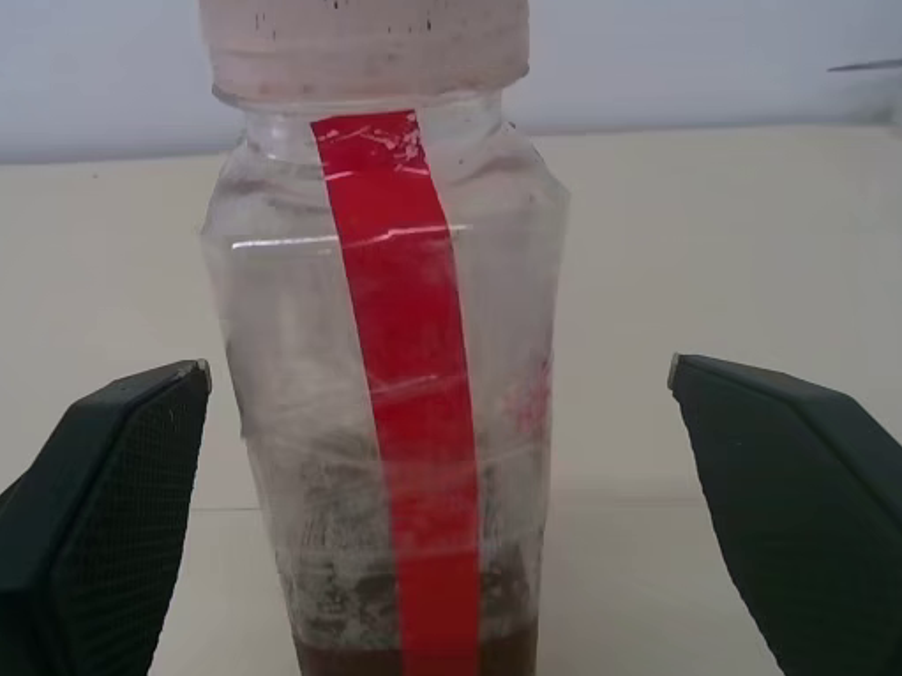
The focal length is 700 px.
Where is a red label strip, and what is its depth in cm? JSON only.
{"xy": [394, 232], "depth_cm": 7.5}
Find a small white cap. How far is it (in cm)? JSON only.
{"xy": [362, 0], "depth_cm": 6.8}
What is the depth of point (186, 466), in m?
0.087
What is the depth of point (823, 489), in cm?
6.8
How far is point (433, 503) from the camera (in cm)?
9.4
